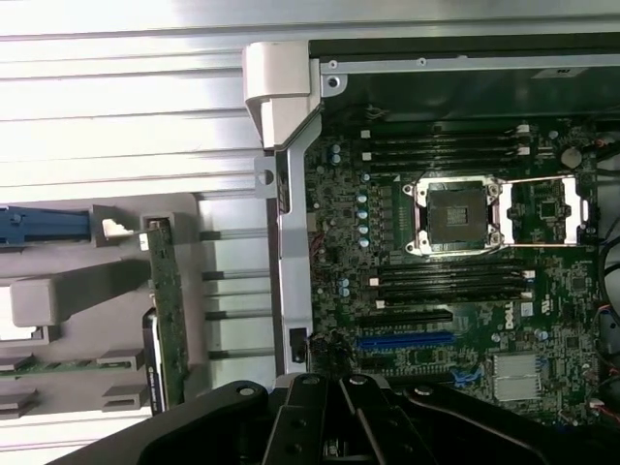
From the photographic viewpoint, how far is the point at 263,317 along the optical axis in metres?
0.38

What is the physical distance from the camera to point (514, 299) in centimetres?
36.7

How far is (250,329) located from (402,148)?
230 mm

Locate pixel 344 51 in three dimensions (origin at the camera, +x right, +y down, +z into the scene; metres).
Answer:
(0.019, -0.102, 0.208)

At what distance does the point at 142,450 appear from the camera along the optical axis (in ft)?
0.25

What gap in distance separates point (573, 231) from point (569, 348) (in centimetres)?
13.1

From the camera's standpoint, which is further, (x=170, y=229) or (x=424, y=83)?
(x=170, y=229)

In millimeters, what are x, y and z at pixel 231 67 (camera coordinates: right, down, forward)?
(-76, -165, 370)

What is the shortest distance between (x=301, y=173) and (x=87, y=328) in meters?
0.28

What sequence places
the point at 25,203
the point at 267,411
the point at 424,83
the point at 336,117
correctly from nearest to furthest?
the point at 267,411, the point at 424,83, the point at 336,117, the point at 25,203

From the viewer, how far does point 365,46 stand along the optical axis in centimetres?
20.8

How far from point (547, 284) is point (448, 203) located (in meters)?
0.13

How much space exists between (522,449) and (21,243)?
0.972ft

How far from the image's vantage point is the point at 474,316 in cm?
36.8

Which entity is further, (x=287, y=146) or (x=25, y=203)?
(x=25, y=203)

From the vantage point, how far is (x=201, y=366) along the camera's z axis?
1.223ft

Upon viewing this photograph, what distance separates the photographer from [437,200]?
0.36 m

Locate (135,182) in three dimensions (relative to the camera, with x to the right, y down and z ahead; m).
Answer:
(-0.171, -0.053, 0.372)

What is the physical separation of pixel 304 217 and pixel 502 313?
0.25 meters

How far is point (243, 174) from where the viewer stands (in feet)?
1.23

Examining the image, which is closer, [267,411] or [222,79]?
[267,411]

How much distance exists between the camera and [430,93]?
266 millimetres

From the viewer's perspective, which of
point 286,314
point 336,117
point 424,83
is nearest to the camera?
point 286,314
